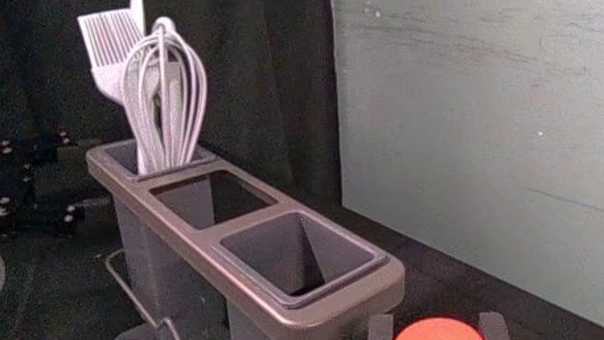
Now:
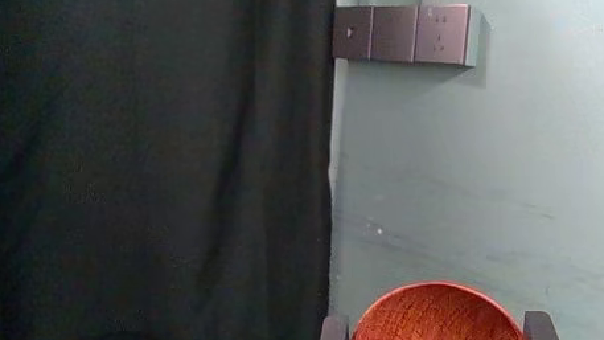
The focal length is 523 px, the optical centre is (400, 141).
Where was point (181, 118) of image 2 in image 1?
out of view
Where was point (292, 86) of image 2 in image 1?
out of view
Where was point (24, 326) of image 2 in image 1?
[48, 103]
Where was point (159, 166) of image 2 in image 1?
out of view
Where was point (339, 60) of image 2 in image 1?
out of view
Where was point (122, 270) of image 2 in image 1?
hidden
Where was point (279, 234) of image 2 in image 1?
[281, 26]
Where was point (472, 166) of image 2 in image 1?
out of view
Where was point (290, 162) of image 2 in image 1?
out of view
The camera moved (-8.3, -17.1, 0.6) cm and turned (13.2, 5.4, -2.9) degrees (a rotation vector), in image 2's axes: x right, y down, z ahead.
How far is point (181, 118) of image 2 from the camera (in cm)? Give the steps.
In image 1: out of view, so can't triangulate
Estimated depth ≈ 80.7 cm
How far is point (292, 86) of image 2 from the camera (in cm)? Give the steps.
In image 1: out of view, so can't triangulate
Estimated depth ≈ 90.1 cm
